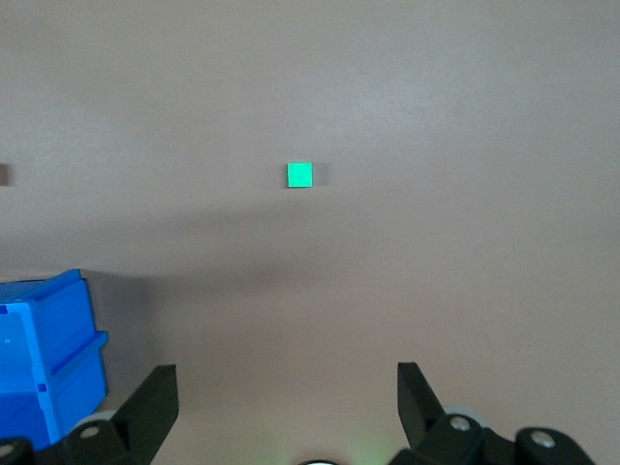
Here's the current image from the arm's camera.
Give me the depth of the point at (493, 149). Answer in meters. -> 0.572 meters.
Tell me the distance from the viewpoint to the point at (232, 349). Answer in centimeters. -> 65.2 centimeters.
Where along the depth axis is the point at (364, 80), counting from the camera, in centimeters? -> 55.4 centimeters.
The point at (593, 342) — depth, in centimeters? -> 63.5 centimeters.
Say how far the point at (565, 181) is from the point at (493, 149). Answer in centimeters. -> 12.6 centimeters.
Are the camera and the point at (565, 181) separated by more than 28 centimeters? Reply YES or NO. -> YES.
